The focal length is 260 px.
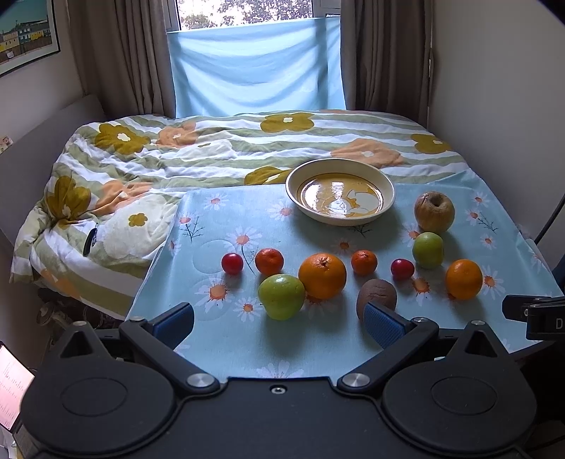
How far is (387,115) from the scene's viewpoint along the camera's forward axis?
1.277 m

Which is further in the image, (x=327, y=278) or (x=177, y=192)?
(x=177, y=192)

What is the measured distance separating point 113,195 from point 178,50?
43.06 inches

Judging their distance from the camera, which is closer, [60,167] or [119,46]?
[60,167]

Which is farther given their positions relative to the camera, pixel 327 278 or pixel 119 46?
pixel 119 46

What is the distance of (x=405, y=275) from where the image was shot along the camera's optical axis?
327 millimetres

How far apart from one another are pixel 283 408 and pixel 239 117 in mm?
1384

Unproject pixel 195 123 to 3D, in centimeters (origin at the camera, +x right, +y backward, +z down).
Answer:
(-43.2, -123.1, -63.6)

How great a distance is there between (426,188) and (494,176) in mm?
742

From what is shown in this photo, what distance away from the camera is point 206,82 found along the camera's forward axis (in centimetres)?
141.7

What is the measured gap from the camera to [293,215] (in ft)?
1.473

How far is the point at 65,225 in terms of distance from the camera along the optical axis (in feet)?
2.632

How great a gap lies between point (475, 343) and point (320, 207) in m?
0.387

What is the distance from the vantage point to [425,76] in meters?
1.123

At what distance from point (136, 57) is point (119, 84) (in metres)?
0.206

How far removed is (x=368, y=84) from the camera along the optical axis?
4.280ft

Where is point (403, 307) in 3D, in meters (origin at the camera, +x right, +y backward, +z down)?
(0.162, -0.308, 0.081)

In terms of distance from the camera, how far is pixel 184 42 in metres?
1.205

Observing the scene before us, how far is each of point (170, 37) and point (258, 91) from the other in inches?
27.81

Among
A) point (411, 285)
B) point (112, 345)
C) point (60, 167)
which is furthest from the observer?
point (60, 167)

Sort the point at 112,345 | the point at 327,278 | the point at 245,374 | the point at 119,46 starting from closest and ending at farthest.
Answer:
the point at 112,345 < the point at 245,374 < the point at 327,278 < the point at 119,46

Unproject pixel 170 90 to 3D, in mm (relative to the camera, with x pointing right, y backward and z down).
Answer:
(-694, -1387, -996)

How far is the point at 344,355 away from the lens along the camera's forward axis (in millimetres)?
273
